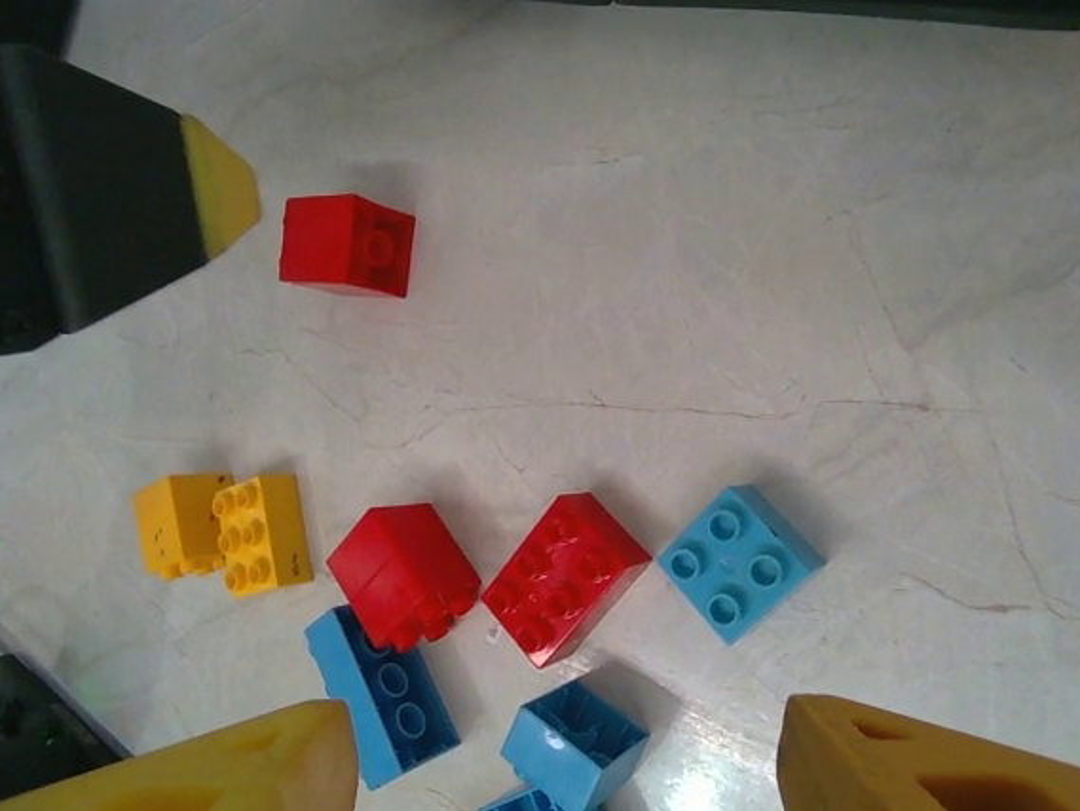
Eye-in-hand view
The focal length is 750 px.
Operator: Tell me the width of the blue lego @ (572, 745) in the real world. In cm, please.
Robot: About 3.9 cm.
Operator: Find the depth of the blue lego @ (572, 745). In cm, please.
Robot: About 21.8 cm.
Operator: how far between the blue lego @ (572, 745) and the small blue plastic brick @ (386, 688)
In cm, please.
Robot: About 8.8 cm.
